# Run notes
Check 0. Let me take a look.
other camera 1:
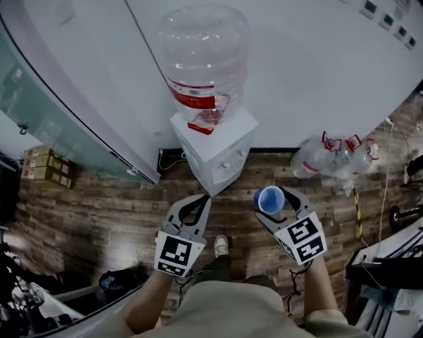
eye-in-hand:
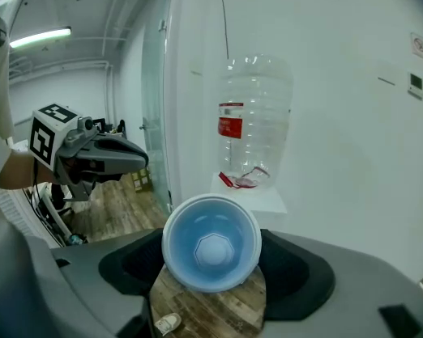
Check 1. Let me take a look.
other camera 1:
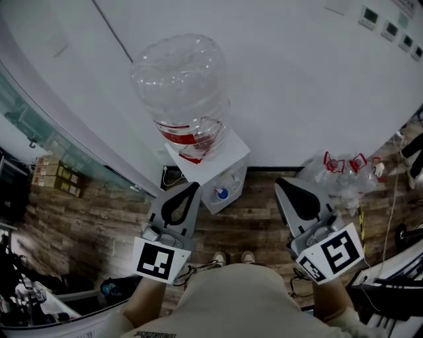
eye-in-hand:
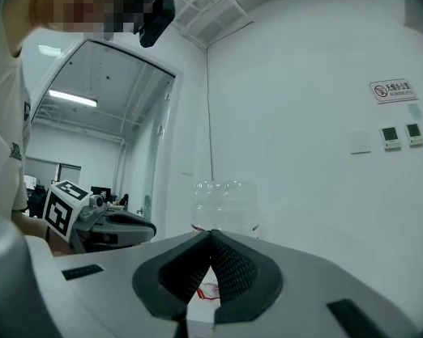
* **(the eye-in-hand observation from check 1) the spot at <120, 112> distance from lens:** 293 cm
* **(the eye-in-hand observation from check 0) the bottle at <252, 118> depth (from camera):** 31 cm
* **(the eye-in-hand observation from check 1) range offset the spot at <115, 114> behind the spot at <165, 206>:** 214 cm
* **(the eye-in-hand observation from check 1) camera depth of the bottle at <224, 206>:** 34 cm
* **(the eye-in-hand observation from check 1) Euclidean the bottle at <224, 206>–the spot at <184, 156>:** 68 cm
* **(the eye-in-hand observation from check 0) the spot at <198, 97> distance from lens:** 78 cm
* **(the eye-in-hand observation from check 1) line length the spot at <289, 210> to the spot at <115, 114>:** 445 cm
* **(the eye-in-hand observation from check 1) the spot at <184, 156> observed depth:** 94 cm
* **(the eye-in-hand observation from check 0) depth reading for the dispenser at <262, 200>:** 45 cm
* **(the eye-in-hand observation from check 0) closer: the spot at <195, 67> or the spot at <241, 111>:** the spot at <241, 111>
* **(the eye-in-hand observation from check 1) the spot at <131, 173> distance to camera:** 305 cm
